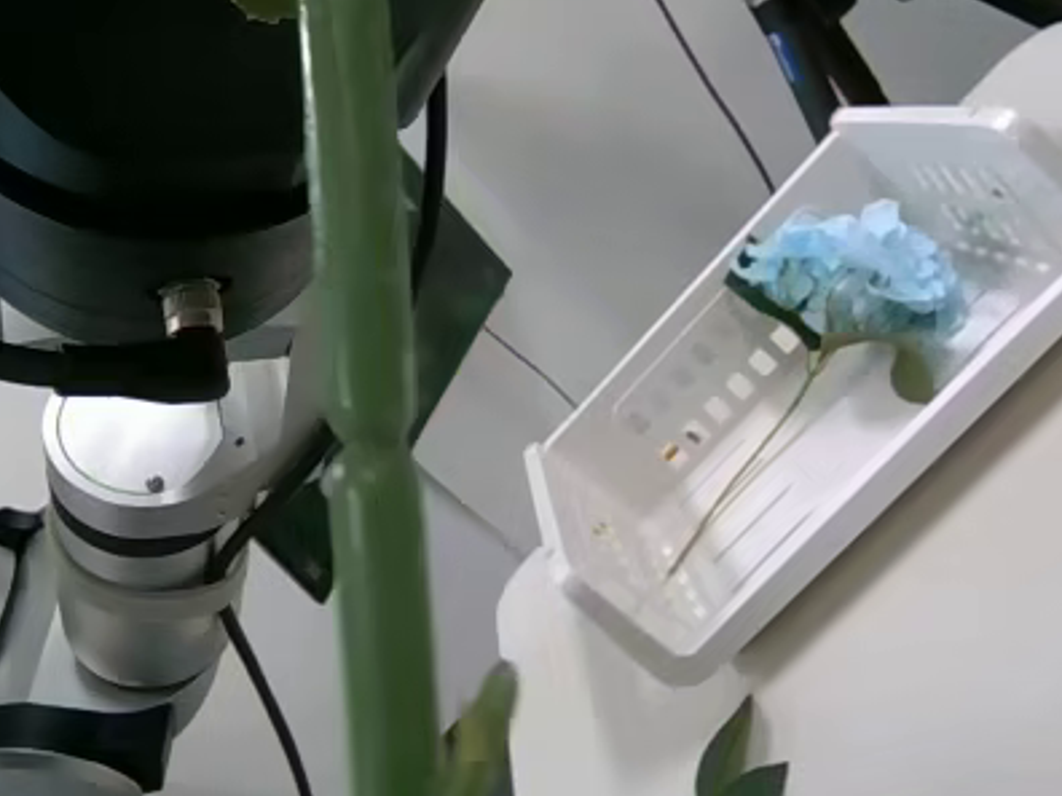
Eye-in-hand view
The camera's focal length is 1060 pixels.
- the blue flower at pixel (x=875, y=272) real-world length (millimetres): 139
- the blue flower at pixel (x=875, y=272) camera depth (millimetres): 682
